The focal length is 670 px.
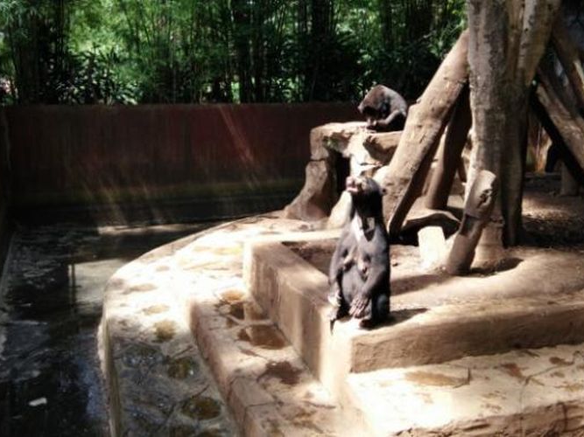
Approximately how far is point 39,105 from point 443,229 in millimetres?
5970

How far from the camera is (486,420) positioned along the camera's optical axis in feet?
8.50

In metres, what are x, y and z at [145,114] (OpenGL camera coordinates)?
(-1.96, 1.40, -8.90)

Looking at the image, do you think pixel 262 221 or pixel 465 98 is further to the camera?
pixel 262 221

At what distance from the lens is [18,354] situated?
475 cm

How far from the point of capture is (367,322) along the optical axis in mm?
2954

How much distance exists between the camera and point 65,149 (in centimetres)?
867

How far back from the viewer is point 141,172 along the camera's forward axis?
9.02 meters

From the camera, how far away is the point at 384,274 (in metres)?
2.96

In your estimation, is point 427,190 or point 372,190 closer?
point 372,190

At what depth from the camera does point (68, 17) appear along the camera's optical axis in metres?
9.03

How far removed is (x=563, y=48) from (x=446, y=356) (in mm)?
2559

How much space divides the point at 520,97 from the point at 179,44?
632 cm

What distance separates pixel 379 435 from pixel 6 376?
297 centimetres

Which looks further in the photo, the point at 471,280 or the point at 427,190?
the point at 427,190

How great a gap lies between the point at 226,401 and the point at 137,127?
6179 millimetres

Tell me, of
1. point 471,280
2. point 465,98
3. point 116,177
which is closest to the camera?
point 471,280

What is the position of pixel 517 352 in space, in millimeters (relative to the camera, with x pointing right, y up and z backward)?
(1064, -636, -3166)

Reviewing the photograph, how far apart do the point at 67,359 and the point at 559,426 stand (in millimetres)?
3341

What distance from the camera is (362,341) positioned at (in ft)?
9.50

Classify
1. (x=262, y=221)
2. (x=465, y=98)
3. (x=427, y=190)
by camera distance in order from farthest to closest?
(x=262, y=221) → (x=427, y=190) → (x=465, y=98)

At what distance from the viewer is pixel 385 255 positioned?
2.98 meters

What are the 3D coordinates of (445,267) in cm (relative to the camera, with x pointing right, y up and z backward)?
(89, -29, -389)
